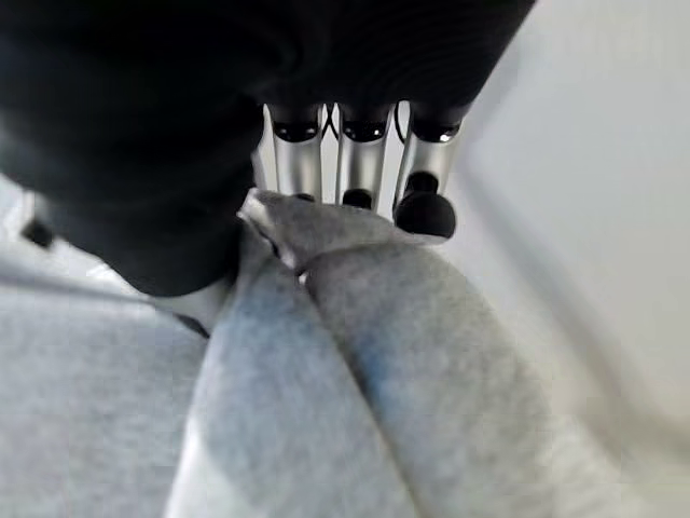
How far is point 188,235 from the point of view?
67 millimetres

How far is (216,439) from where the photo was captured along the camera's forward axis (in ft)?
0.20

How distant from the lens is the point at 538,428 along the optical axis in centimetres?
6.1

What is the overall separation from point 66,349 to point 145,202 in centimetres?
6.4

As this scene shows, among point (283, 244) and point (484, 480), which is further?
point (283, 244)

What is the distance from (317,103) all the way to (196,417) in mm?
74

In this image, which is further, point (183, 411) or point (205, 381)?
point (183, 411)

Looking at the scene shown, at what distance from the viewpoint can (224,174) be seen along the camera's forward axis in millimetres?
61

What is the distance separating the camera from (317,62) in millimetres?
63

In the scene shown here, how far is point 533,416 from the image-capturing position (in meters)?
0.06

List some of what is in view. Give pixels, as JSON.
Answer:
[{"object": "grey cloth", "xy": [409, 345]}]

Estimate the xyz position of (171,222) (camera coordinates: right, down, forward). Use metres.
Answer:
(-0.029, -0.010, 0.063)

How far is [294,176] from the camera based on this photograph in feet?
0.44

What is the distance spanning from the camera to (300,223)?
0.09 m

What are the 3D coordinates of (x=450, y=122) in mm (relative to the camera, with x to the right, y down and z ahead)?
(39, -49, 110)

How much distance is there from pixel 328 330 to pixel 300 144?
0.08m

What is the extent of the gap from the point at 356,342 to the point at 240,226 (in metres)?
0.04

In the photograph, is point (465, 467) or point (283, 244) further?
point (283, 244)
